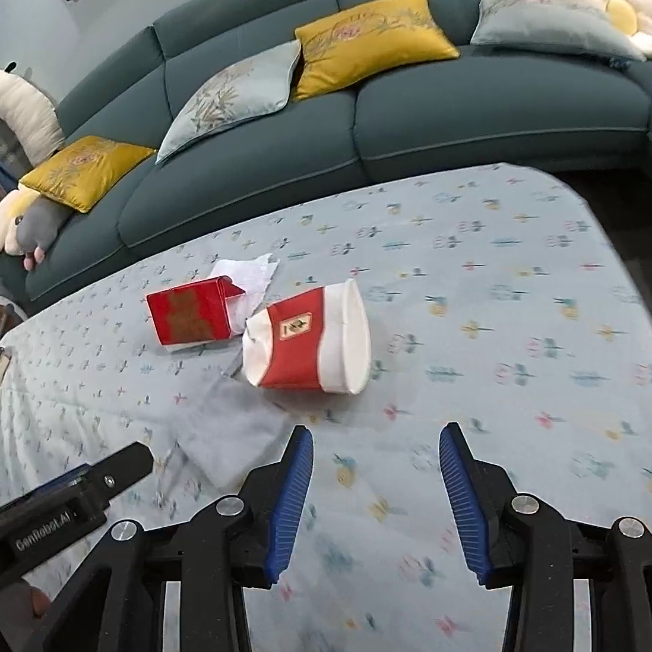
Give me the width of the red-and-white paper cup, please. Answer: My estimate is 9.3 cm.
I want to know how far the red-and-white paper cup is from the camera. Answer: Depth: 24.1 cm.
